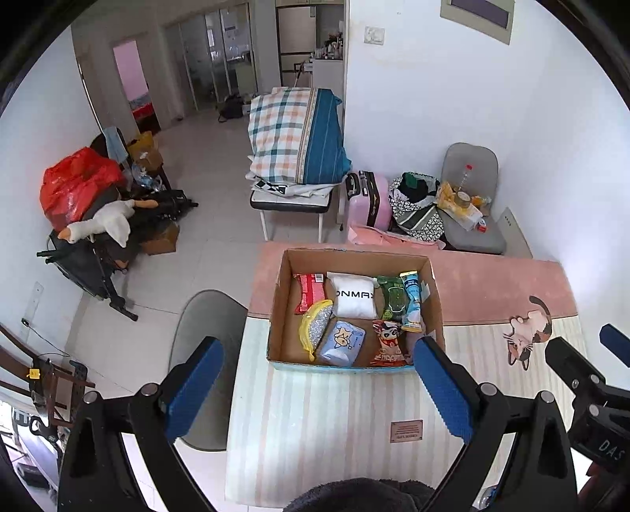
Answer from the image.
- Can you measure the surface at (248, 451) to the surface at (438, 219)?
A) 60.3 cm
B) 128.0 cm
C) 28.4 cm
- B) 128.0 cm
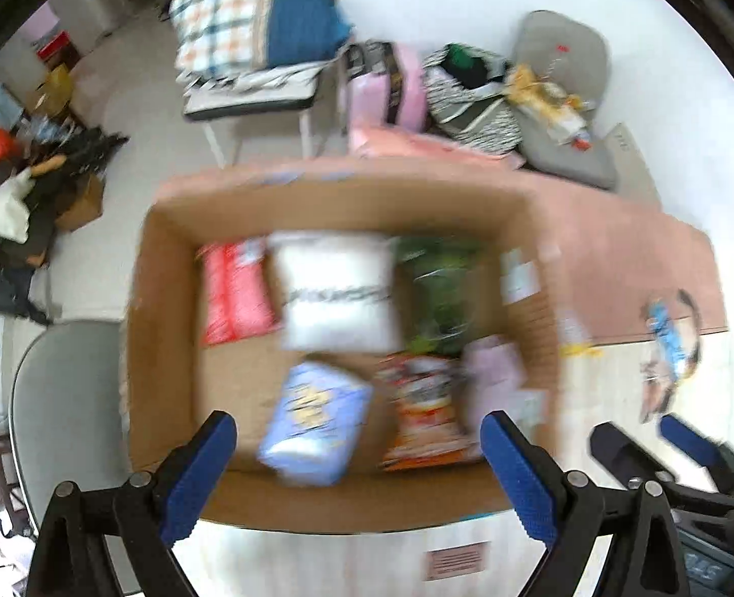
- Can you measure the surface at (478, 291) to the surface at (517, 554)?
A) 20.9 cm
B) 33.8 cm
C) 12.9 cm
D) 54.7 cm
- B) 33.8 cm
